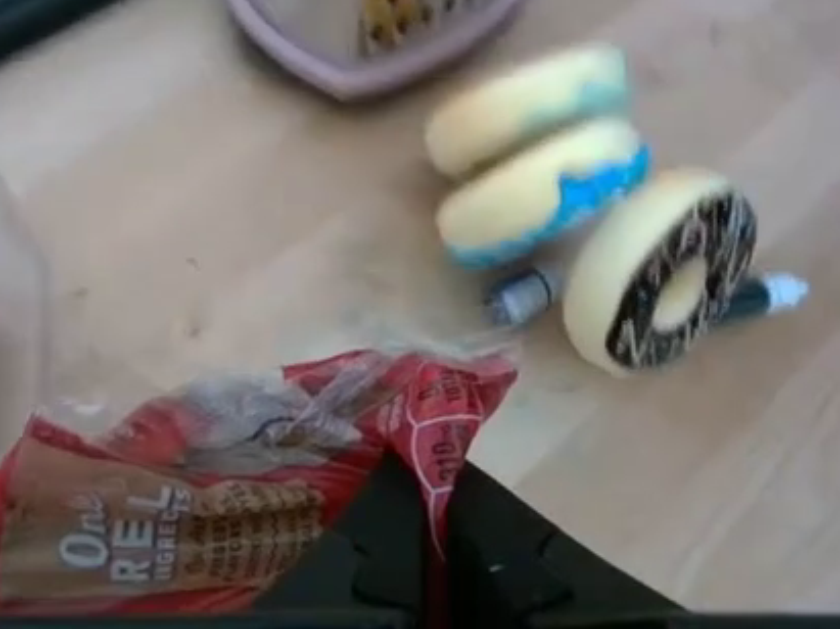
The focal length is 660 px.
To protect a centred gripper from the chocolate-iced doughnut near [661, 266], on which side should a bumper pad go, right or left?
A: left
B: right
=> B
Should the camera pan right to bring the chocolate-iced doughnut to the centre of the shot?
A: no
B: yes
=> B
